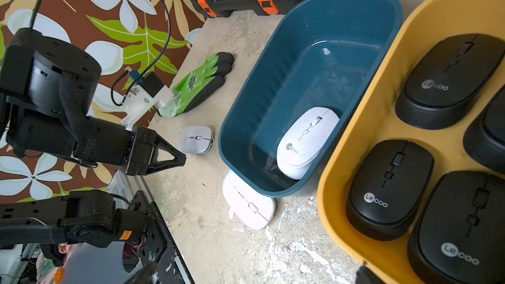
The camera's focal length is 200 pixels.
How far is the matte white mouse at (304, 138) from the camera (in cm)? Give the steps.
Actual size ≈ 9.7 cm
Edges: (283, 172), (325, 107)
Size in pixels = √((325 − 283)² + (172 − 107)²) = 77 px
Distance = focal length × actual size ÷ size in pixels = 200 × 9.7 ÷ 77 = 25.2 cm
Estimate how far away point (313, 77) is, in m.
0.313
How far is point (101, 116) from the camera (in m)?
0.585
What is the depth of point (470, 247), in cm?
15.0
